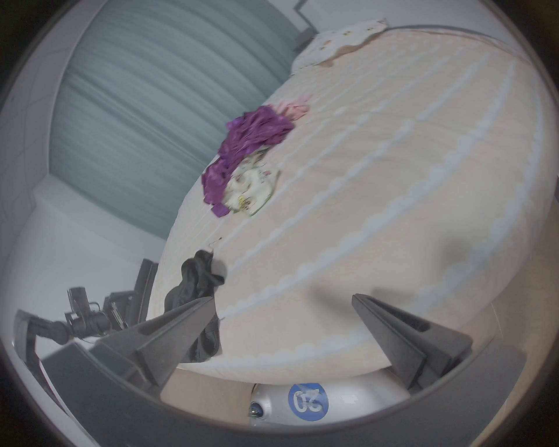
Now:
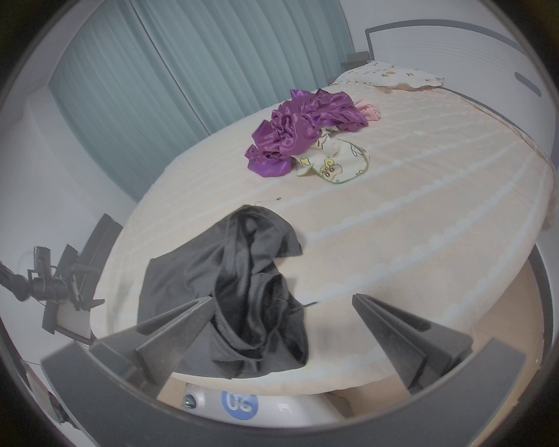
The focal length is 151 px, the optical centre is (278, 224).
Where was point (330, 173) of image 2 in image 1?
[248, 205]
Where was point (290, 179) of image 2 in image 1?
[229, 217]
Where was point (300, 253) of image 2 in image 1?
[223, 282]
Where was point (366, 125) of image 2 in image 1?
[291, 128]
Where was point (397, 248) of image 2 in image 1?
[269, 278]
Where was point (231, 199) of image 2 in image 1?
[203, 241]
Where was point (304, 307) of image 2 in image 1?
[220, 320]
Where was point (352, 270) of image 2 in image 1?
[241, 295]
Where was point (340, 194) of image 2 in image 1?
[250, 227]
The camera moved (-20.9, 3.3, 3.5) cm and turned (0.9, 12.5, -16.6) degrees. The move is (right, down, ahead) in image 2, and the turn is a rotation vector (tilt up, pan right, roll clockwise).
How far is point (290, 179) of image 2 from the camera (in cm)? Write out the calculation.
In image 1: (229, 217)
Lens distortion: small
Corrected for the turn = (229, 217) rotated by (-0.9, -12.5, 16.6) degrees = (194, 199)
Disparity in x = 194 - 290 = -96 px
Pixels from centre = 194 - 278 = -84 px
Depth = (focal length · move right - pixels from centre · move ahead) / disparity = (151 · (-20.9) - (-84) · 3.5) / (-96) = (-3155.9 - (-294)) / (-96) = -2861.9 / (-96) = 29.8 cm
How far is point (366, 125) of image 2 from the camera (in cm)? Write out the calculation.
In image 1: (291, 128)
Lens distortion: too large to triangulate
Depth ≈ 32.6 cm
